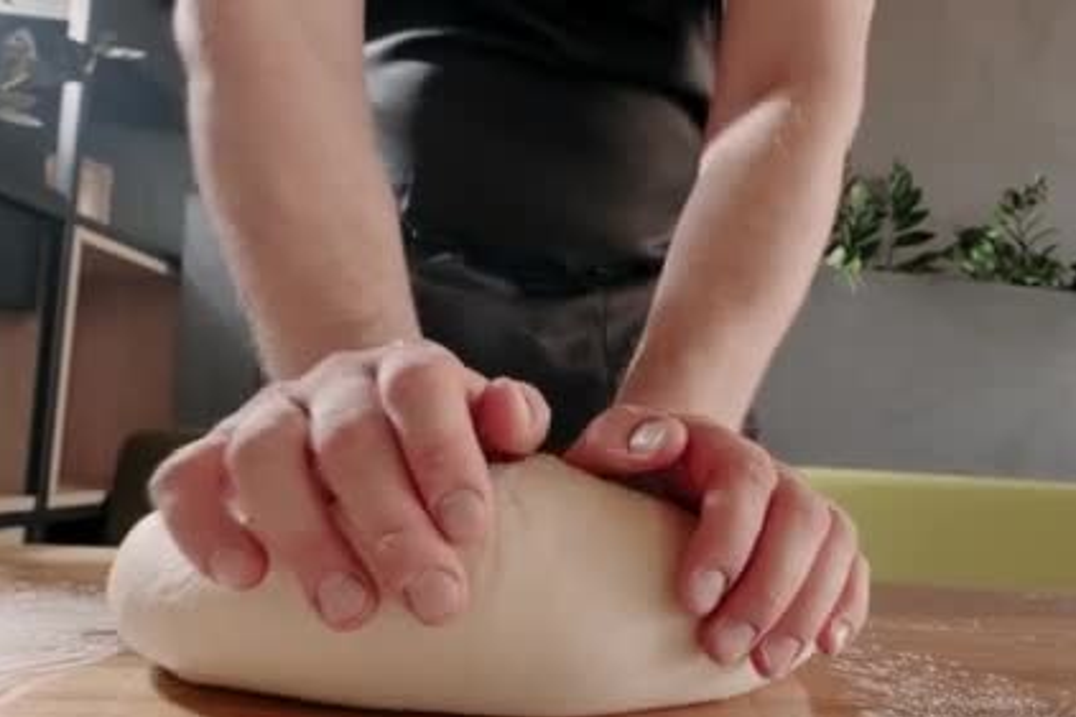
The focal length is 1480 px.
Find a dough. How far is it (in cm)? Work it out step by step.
Position in the image: (495, 651)
Edges: (118, 631), (745, 662)
Span in the image = √((745 - 118)² + (662 - 631)²) = 628 px
Physical span ≈ 27.3 cm
Distance = focal length × physical span / span in the image = 1480 × 27.3 / 628 = 64.3 cm
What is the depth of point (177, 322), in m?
2.295
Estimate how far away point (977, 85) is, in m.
2.784
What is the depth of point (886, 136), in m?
2.729
